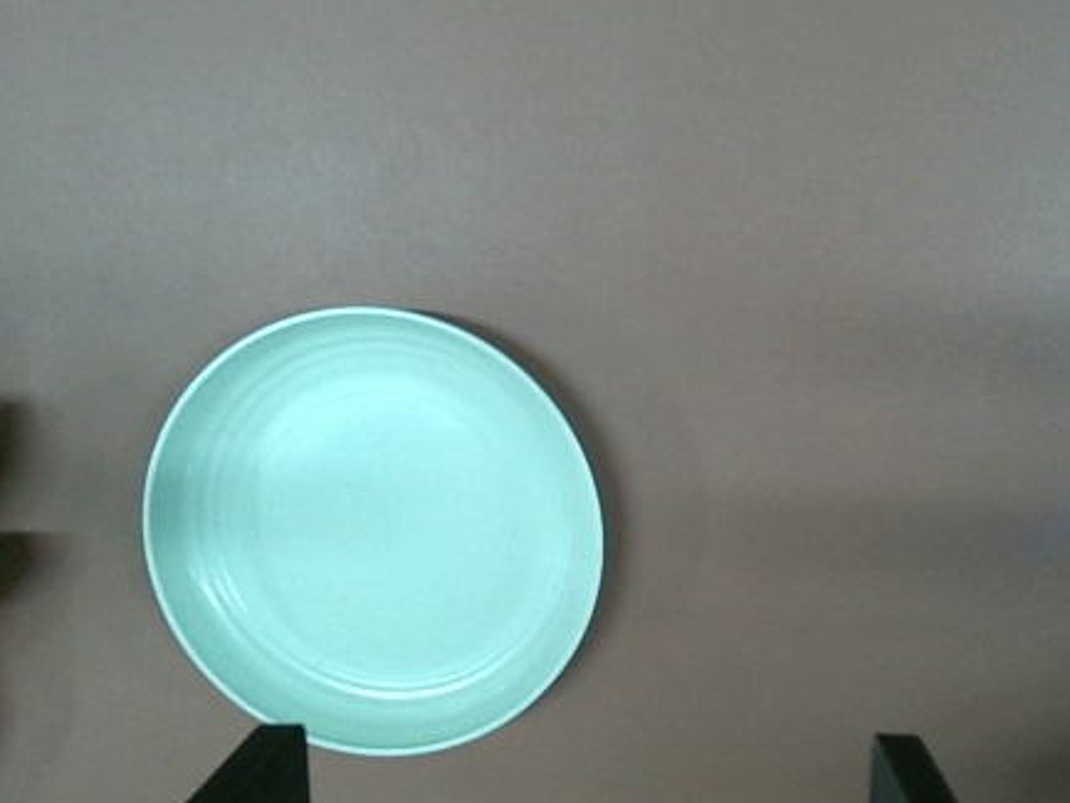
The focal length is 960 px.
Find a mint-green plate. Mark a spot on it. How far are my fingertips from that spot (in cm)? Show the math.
Where the fingertips would meet: pixel (590, 785), depth ≈ 16.4 cm
Mint-green plate: pixel (371, 537), depth ≈ 43.0 cm
Ahead = object depth − fingertip depth = 43.0 − 16.4 = 26.6 cm
Right of the fingertips ≈ -11.5 cm
Down from the fingertips ≈ -1.1 cm
Distance = √(ahead² + right² + down²) = √(26.6² + (-11.5)² + (-1.1)²) = 29.0 cm
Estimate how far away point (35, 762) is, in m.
0.459
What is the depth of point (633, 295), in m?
0.412
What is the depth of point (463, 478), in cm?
42.4
